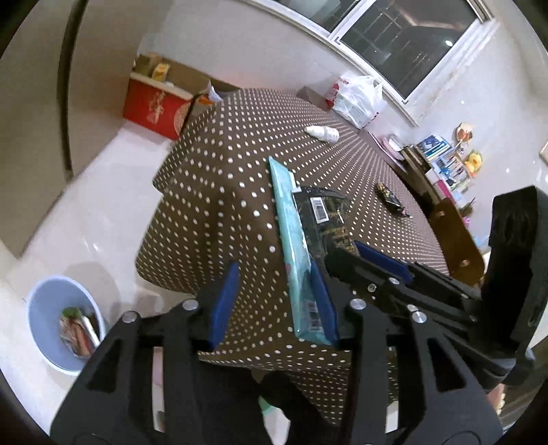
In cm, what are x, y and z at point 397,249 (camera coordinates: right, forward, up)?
(15.8, 23.7, -4.6)

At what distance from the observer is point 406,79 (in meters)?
1.005

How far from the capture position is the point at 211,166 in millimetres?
173

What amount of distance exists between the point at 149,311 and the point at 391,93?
1644 millimetres

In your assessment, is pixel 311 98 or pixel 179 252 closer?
pixel 179 252

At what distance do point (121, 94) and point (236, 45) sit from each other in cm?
66.7

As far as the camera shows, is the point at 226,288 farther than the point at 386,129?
No

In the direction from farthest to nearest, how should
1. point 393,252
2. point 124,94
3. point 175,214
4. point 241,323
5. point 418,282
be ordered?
point 124,94
point 393,252
point 175,214
point 241,323
point 418,282

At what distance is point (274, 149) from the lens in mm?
208

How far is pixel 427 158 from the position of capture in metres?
1.122

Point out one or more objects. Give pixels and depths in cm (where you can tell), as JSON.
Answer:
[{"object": "pale blue bin", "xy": [41, 325]}, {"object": "long teal wrapper", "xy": [291, 240], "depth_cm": 13.6}]

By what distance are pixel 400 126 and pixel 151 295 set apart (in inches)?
64.68

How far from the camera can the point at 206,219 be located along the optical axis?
177 mm

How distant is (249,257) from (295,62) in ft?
3.901

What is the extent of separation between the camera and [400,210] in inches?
12.24

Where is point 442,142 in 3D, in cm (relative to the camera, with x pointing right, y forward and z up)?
(118.4, 107.9, 50.0)

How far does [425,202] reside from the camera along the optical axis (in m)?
1.025

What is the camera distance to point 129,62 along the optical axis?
59.5cm
